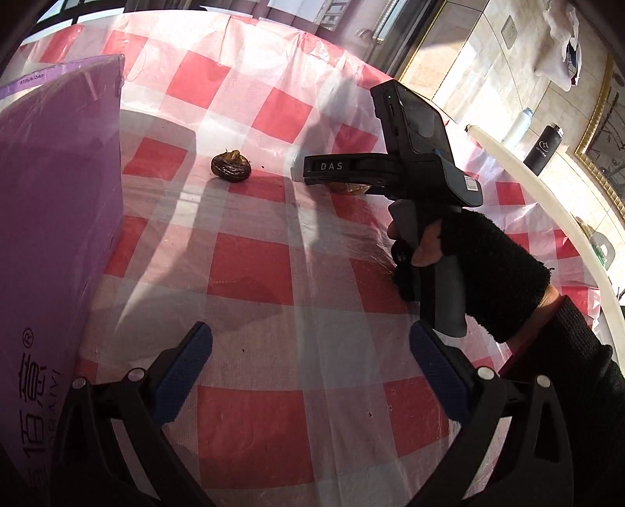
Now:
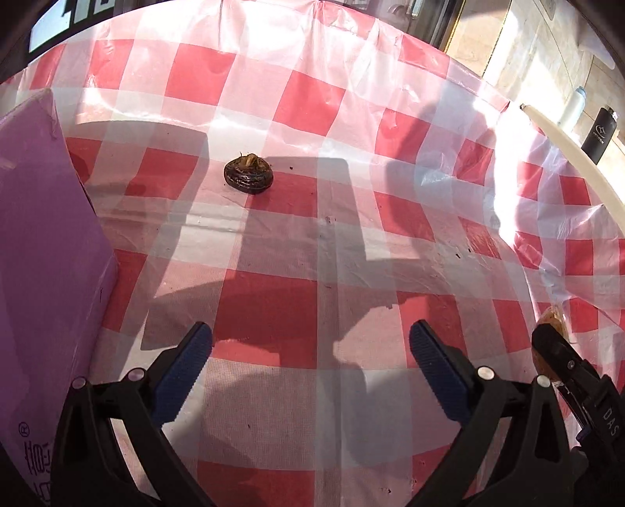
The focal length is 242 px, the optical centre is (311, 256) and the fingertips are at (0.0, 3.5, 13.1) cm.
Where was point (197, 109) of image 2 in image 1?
[191, 110]
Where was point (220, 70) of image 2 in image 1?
[215, 80]
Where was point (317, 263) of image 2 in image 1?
[288, 233]
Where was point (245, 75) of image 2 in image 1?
[235, 86]
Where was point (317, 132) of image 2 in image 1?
[286, 139]
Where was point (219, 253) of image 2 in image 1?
[211, 221]
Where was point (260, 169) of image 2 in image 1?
[242, 163]
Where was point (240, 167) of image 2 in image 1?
[227, 160]
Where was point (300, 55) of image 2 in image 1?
[281, 76]
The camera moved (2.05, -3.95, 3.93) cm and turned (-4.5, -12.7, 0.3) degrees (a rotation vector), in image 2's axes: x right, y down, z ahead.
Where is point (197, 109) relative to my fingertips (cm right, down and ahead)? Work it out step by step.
Same point in image 1: (191, 110)
Lens distortion: too large to triangulate
Estimated depth ≈ 17.7 cm
Right of the camera ≈ -10.7 cm
Down from the camera ≈ -13.9 cm
Offset = (right, down, depth) − fingertips = (-10.7, -13.9, 17.7) − (0.0, 3.5, 13.1) = (-10.7, -17.4, 4.6) cm
Would closing now pinch that exact spot? no
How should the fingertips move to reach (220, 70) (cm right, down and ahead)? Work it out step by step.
Same point in image 1: (215, 80)
Lens distortion: too large to triangulate
Estimated depth ≈ 15.5 cm
Right of the camera ≈ -8.1 cm
Down from the camera ≈ -16.5 cm
Offset = (right, down, depth) − fingertips = (-8.1, -16.5, 15.5) − (0.0, 3.5, 13.1) = (-8.1, -20.0, 2.4) cm
Would closing now pinch that exact spot? no
